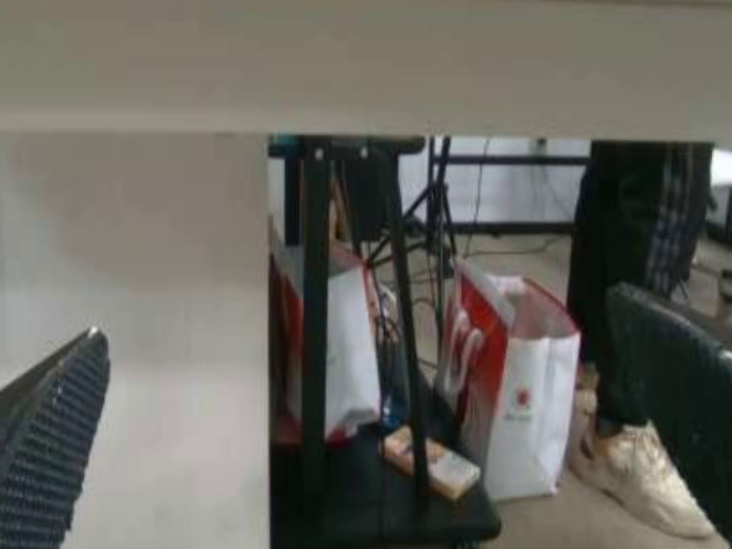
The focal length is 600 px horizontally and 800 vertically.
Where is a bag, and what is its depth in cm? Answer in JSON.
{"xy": [512, 338], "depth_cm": 115.4}
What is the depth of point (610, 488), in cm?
127.8
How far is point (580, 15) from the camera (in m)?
0.251
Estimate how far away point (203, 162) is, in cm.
81.1
